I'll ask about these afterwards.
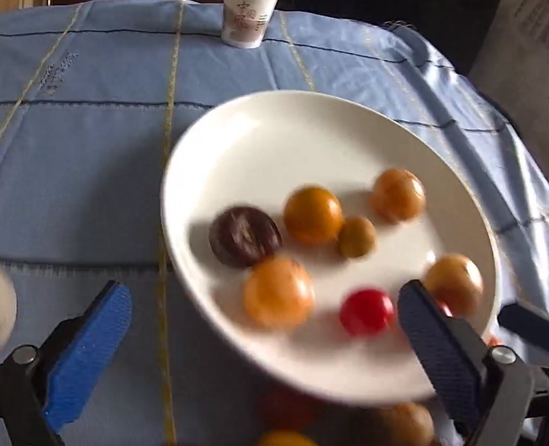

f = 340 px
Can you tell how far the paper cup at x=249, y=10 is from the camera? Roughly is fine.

Approximately 343 mm.

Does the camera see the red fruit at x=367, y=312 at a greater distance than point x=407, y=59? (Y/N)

N.

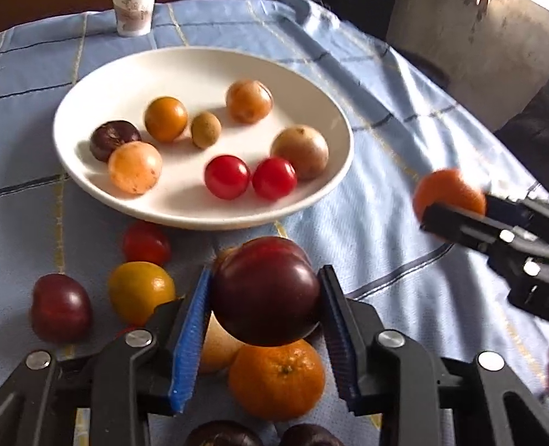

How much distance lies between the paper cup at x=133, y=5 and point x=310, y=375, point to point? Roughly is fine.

Approximately 498 mm.

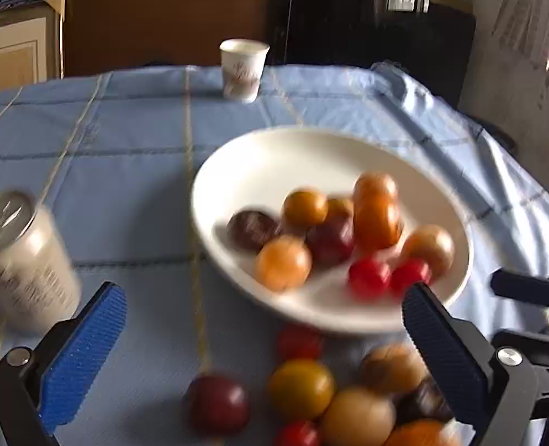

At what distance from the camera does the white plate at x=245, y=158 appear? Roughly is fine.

Approximately 337 mm.

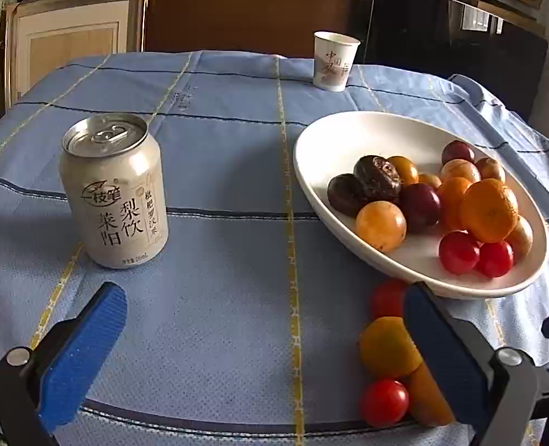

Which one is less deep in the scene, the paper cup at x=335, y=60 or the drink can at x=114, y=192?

The drink can.

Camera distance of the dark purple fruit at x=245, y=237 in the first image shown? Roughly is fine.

Approximately 195 mm.

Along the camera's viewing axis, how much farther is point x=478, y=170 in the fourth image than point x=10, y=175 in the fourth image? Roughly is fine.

Approximately 44 mm.

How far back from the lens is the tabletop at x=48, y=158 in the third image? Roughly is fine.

Approximately 332 mm.

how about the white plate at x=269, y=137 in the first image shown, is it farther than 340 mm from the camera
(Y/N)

N.

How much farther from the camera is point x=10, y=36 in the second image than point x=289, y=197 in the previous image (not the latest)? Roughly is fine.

99 mm.

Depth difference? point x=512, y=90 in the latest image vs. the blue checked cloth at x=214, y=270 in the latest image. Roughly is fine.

Approximately 989 mm.

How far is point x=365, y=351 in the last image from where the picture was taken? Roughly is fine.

Approximately 174 mm.

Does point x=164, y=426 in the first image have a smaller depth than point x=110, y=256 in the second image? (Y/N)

Y.

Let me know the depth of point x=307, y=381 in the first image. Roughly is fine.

Approximately 150 mm.

